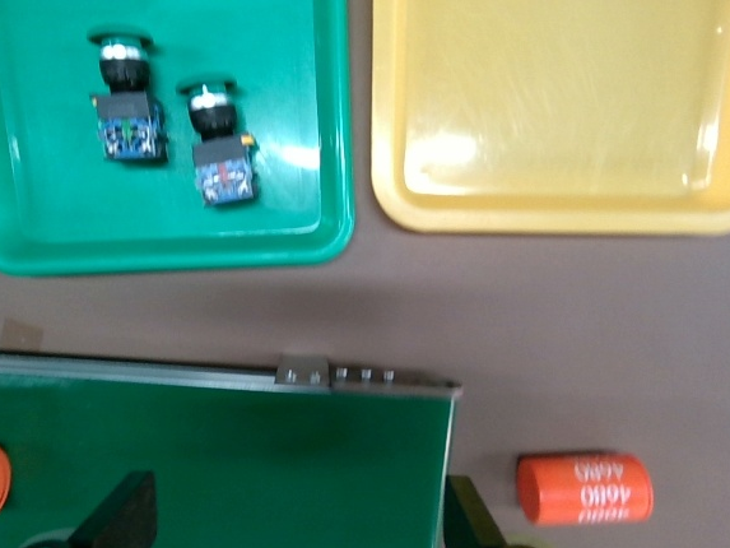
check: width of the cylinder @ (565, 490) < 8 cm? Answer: Yes.
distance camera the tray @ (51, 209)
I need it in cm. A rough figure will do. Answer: The depth is 34 cm.
